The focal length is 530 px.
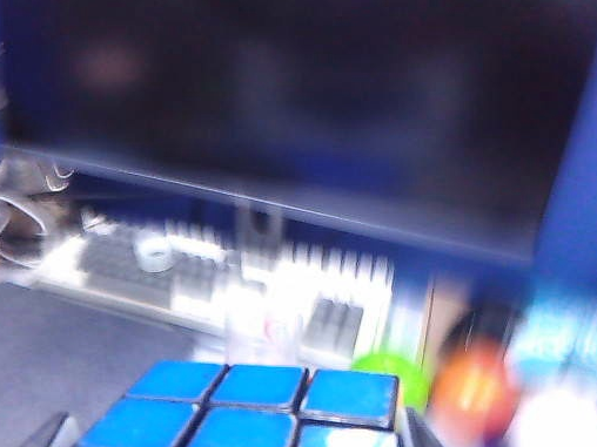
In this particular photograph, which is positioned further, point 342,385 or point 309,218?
point 309,218

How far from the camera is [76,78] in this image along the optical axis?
0.579 meters

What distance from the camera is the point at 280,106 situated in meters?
0.532

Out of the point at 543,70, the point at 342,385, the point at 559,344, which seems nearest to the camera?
the point at 342,385

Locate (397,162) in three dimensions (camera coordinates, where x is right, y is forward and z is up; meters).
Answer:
(0.097, 0.526, 0.060)

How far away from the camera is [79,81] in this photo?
58.0 cm

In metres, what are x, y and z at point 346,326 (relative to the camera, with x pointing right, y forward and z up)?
(0.054, 0.610, -0.117)

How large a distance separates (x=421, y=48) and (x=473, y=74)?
5.1cm

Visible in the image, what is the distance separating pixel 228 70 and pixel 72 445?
1.567 ft

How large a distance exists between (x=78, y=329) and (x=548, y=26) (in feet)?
1.800

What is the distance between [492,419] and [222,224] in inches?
17.02

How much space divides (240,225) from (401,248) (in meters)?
0.216

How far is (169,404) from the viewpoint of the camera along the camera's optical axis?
0.347ft

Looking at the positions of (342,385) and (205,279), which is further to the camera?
(205,279)

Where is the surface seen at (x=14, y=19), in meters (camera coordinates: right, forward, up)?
(-0.308, 0.570, 0.222)

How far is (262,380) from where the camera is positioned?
0.114m

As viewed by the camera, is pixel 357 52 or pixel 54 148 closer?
pixel 357 52

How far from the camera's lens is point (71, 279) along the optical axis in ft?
2.153

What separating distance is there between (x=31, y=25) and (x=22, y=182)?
222mm

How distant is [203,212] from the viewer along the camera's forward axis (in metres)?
0.768

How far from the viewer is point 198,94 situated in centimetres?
55.0

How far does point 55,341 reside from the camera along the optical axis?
22.26 inches

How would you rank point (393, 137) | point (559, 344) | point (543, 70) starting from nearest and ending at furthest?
point (543, 70)
point (393, 137)
point (559, 344)
